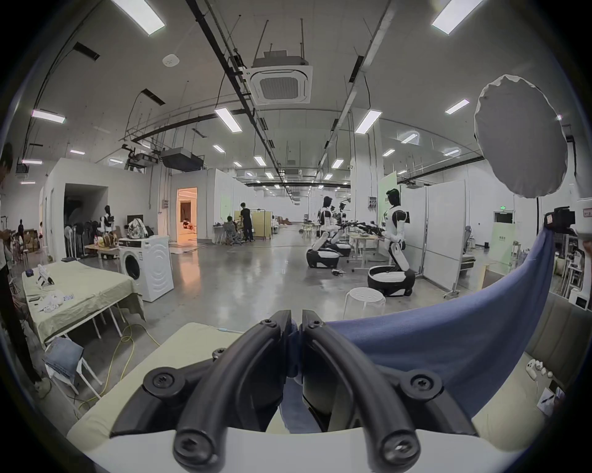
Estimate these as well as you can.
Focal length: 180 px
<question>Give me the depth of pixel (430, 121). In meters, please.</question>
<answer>4.518 meters</answer>
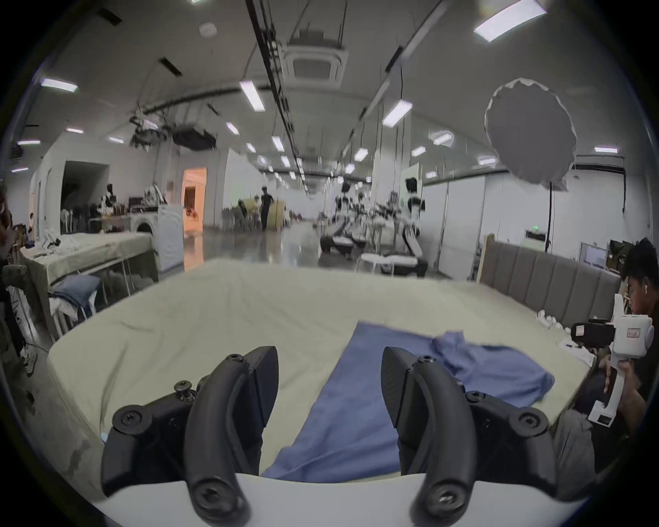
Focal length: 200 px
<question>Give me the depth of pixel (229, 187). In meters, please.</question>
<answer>6.403 meters</answer>
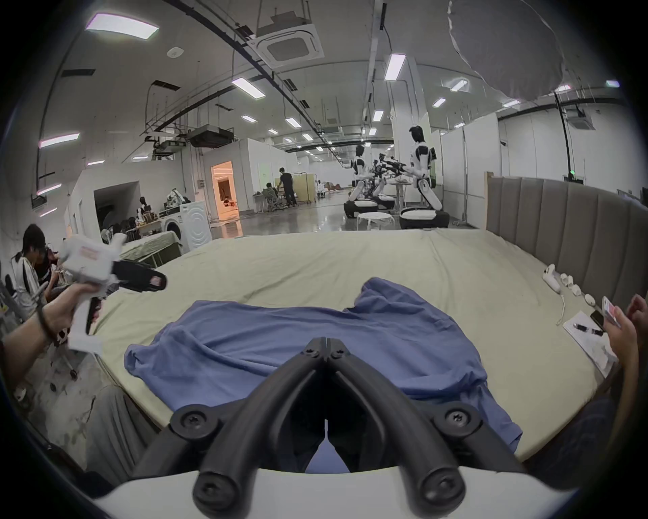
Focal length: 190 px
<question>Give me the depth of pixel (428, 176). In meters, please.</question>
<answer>2.166 meters</answer>
